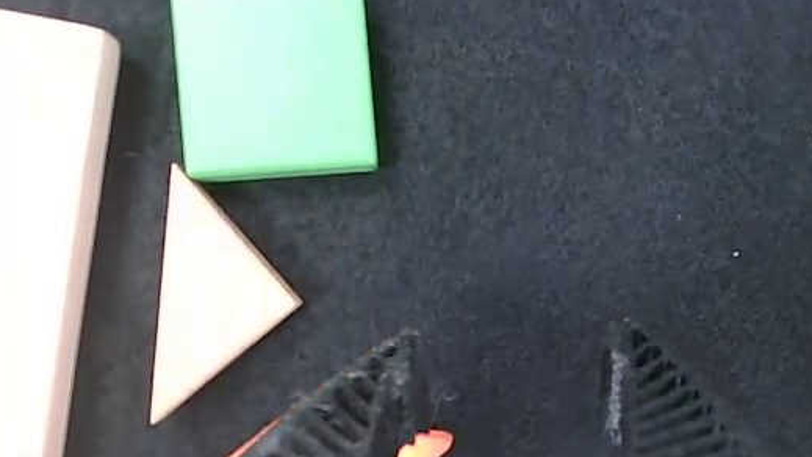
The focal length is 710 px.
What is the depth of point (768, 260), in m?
0.158
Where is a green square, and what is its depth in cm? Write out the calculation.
Position in the image: (271, 58)
Edge pixels: (178, 86), (370, 72)
Size in the image = sqrt((370 - 178)**2 + (86 - 72)**2) = 193 px
Physical size ~ 3.6 cm
Distance = focal length * physical size / size in the image = 710 * 3.6 / 193 = 13.2 cm
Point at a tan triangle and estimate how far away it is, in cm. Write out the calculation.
Position in the image: (222, 298)
Edge pixels: (160, 293), (298, 305)
Size in the image = sqrt((298 - 160)**2 + (305 - 293)**2) = 139 px
Physical size ~ 2.5 cm
Distance = focal length * physical size / size in the image = 710 * 2.5 / 139 = 12.8 cm
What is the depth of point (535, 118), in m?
0.151
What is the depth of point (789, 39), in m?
0.159
